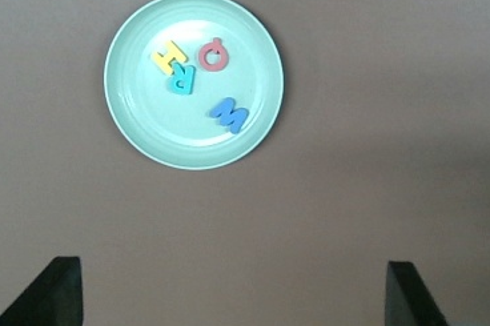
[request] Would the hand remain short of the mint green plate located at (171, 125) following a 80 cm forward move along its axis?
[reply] No
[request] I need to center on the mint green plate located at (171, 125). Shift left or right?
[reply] Left
